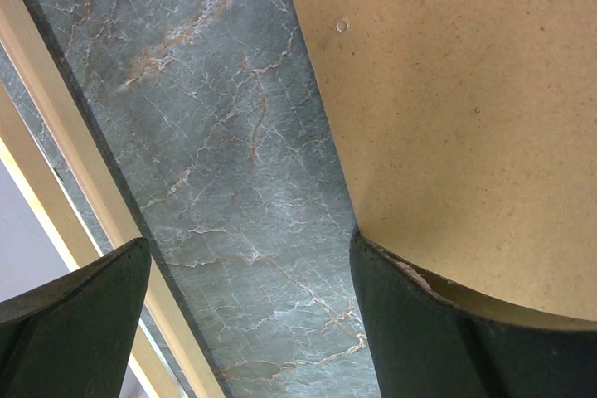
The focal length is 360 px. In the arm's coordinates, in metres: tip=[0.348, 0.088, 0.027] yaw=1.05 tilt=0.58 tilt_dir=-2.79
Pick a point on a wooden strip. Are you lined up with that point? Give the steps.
Wooden strip: pixel (7, 16)
Where the gripper would land: (269, 221)
Gap right in the image: about -0.124 m
Gap up in the image: about 0.083 m
Image right, in the arm's axes = (cos(yaw), sin(yaw)) = (cos(1.05), sin(1.05)) = (0.498, 0.867)
Image up, in the arm's axes = (-sin(yaw), cos(yaw)) = (-0.867, 0.498)
Move = gap right * image right + gap up * image up = -0.124 * (0.498, 0.867) + 0.083 * (-0.867, 0.498) = (-0.134, -0.066) m
Target = tip + move = (0.348, 0.088) + (-0.134, -0.066) = (0.214, 0.022) m
Length of the move = sqrt((-0.134)^2 + (-0.066)^2) = 0.149 m
Lined up (within 0.02 m)? 0.149 >= 0.02, so no
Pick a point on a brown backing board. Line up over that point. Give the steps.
Brown backing board: pixel (459, 80)
Where the gripper would land: (269, 221)
Gap right in the image: about 0.061 m
Gap up in the image: about 0.068 m
Image right, in the arm's axes = (cos(yaw), sin(yaw)) = (cos(1.05), sin(1.05)) = (0.498, 0.867)
Image up, in the arm's axes = (-sin(yaw), cos(yaw)) = (-0.867, 0.498)
Move = gap right * image right + gap up * image up = 0.061 * (0.498, 0.867) + 0.068 * (-0.867, 0.498) = (-0.029, 0.087) m
Target = tip + move = (0.348, 0.088) + (-0.029, 0.087) = (0.319, 0.175) m
Length of the move = sqrt((-0.029)^2 + 0.087^2) = 0.092 m
Already lined up (within 0.02 m)? 0.092 >= 0.02, so no
